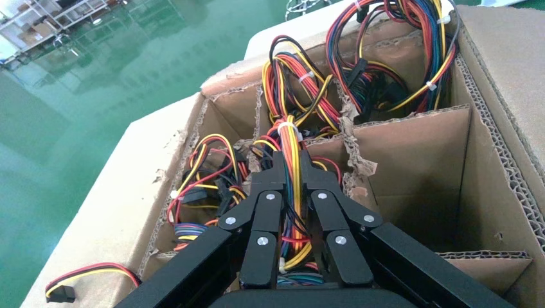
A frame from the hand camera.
> Find the depth of pixel (209, 79). No need to be exact.
33 cm
> What is the direct line distance between pixel (479, 140) and pixel (354, 154)? No need to be exact.
8 cm
> Pixel (479, 140) — depth? No need to be exact.
17 cm
> What's the spatial distance between pixel (408, 59) and pixel (226, 132)? No need to be exact.
21 cm
